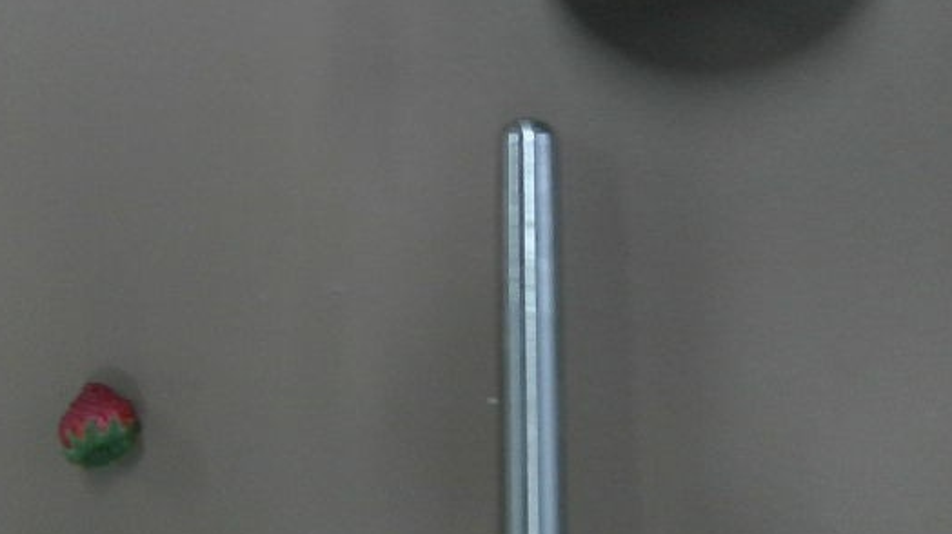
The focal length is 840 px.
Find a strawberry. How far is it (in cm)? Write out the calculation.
Position in the image: (100, 424)
Opposite edges: (75, 462), (121, 397)
Apparent size = sqrt((121 - 75)^2 + (462 - 397)^2) = 80 px
Real size: about 3.3 cm
Distance = focal length * real size / apparent size = 840 * 3.3 / 80 = 34.6 cm
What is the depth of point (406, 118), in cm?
36.6
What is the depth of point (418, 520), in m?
0.346
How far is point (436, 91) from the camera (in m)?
0.364
